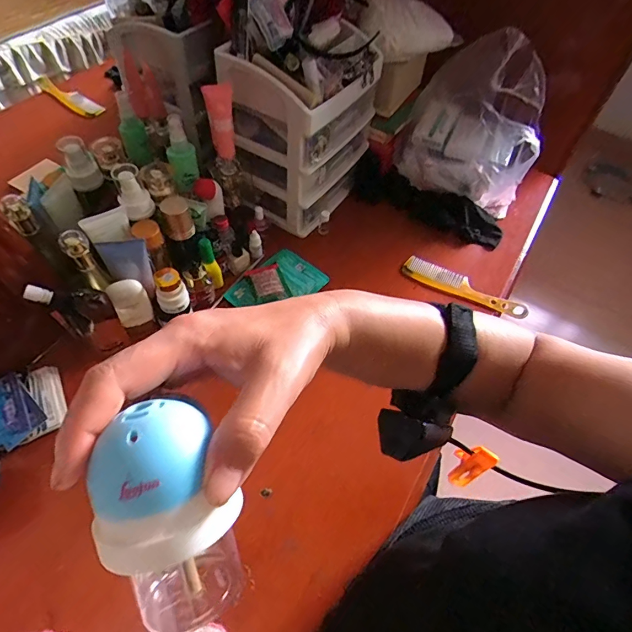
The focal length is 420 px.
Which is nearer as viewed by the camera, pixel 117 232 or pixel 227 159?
pixel 117 232

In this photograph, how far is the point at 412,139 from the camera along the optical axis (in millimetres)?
823

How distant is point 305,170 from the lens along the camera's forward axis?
65.7 cm

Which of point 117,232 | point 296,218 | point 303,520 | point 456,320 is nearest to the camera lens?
point 456,320

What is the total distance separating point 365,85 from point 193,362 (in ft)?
2.136

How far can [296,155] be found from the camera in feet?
2.086

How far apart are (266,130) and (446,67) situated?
0.389 m

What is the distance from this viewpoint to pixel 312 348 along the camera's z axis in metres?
0.206

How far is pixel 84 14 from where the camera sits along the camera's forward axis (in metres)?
2.089

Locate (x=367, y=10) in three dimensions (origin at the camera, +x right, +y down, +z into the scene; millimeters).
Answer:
(87, -515, 708)

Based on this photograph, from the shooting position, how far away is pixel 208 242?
0.617m

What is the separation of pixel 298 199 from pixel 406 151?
28.1 cm

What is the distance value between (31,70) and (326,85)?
1829mm

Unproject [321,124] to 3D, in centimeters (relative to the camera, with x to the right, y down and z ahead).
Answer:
(0.9, -28.6, 62.7)

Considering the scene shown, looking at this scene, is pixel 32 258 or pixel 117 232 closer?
pixel 32 258

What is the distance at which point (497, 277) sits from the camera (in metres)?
0.860

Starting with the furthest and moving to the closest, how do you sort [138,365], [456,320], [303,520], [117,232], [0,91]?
[0,91] > [117,232] > [303,520] > [456,320] > [138,365]

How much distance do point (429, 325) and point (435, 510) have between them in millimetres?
285

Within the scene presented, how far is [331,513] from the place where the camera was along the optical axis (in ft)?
1.612

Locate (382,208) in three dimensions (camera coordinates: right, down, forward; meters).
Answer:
(0.137, -0.222, 0.866)

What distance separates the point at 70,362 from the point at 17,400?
0.076 metres

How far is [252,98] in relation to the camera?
1.996 feet

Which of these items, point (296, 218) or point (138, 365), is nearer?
point (138, 365)
